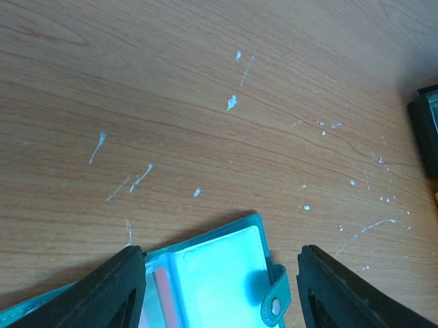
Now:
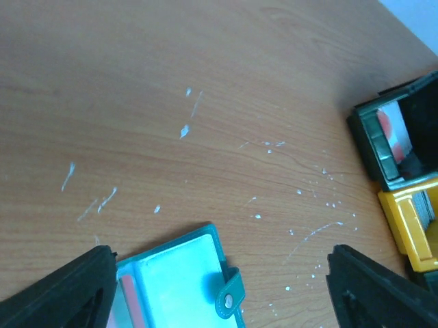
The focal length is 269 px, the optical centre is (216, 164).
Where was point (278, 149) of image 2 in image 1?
[334, 132]
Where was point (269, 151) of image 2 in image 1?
[323, 133]
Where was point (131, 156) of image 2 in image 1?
[170, 128]
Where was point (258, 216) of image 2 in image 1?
[307, 208]
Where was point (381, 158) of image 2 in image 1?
out of view
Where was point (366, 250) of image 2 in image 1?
[418, 252]
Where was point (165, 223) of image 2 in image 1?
[205, 210]
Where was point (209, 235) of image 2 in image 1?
[256, 227]
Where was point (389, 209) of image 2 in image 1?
out of view
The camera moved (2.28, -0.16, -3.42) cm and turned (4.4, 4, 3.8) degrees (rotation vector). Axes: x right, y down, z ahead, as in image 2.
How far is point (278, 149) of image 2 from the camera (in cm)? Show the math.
Match in image 1: (334, 132)
Lens distortion: small
Corrected for the turn = (334, 132) rotated by (-4.4, -4, -3.8) degrees = (310, 147)
Shift in x = 310 - 278 = 32 px
Pixels from centre = 310 - 216 = 94 px
Depth = (focal length · move right - pixels from centre · move ahead) / shift = (269 · 2.28 - 94 · (-3.42)) / 32 = (613.32 - (-321.48)) / 32 = 934.8 / 32 = 29.2 cm
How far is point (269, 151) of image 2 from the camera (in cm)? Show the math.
Match in image 1: (323, 133)
Lens distortion: small
Corrected for the turn = (323, 133) rotated by (-4.4, -4, -3.8) degrees = (300, 148)
Shift in x = 300 - 269 = 31 px
Pixels from centre = 300 - 216 = 84 px
Depth = (focal length · move right - pixels from centre · move ahead) / shift = (269 · 2.28 - 84 · (-3.42)) / 31 = (613.32 - (-287.28)) / 31 = 900.6 / 31 = 29.1 cm
